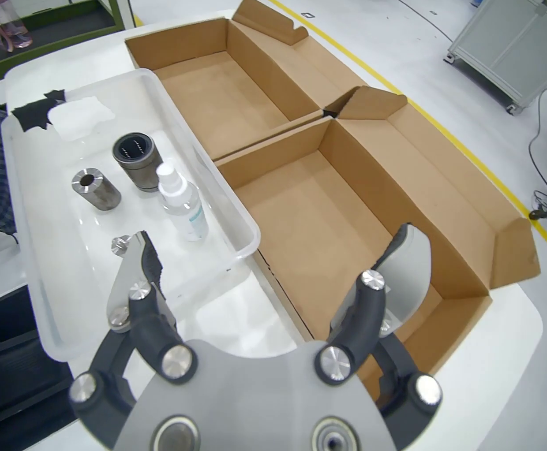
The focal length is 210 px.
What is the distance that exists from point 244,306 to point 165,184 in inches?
6.96

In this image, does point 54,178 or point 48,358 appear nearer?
point 54,178

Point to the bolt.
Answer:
(118,245)

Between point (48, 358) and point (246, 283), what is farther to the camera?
point (48, 358)

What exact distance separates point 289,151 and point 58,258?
0.355 meters

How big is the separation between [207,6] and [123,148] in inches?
92.97

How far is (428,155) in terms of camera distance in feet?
1.384

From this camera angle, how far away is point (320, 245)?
1.031ft

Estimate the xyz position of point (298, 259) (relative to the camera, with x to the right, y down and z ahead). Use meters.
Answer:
(0.033, 0.049, 0.301)

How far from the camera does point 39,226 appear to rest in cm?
26.4

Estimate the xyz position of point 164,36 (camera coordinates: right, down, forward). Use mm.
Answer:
(-211, -364, 365)

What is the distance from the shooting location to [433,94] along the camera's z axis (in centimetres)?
174.7

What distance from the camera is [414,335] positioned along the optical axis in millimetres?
278

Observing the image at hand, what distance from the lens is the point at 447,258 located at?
0.281m

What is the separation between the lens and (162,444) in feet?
0.141

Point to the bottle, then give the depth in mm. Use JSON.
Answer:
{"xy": [183, 203], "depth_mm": 200}

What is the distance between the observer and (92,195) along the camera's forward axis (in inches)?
9.97

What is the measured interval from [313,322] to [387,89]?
1.980 meters
